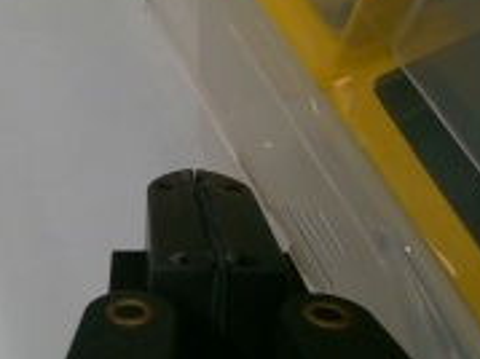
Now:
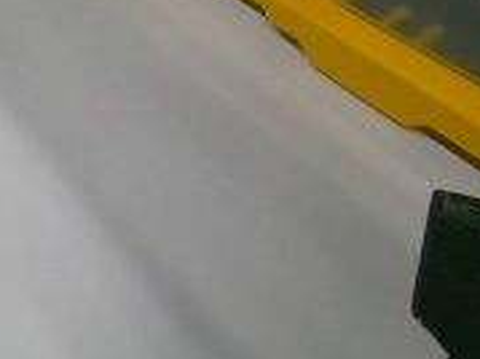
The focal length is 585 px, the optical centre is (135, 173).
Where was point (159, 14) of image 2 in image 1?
hidden
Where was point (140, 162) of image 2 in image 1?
out of view
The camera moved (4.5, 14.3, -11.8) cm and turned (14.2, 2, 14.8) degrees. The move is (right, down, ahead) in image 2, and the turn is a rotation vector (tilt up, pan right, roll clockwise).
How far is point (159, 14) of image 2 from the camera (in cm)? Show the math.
Same point in image 1: hidden, so can't triangulate
Depth by eye: about 28.5 cm
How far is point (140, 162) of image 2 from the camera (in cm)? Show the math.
Same point in image 1: out of view, so can't triangulate
Depth by eye: about 23.1 cm
